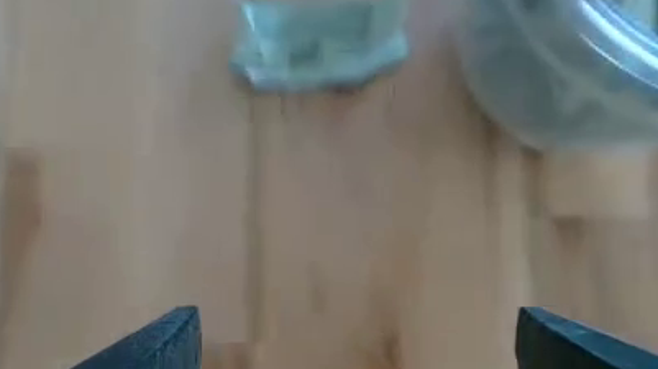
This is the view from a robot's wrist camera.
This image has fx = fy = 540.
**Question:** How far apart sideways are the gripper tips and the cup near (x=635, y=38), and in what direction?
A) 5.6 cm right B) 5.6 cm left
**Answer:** A)

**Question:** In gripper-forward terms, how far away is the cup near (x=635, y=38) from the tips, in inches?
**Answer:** 0.9 in

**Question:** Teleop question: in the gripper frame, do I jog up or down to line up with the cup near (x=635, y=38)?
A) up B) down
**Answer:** A)

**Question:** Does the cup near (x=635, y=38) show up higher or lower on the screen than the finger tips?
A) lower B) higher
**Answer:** B)

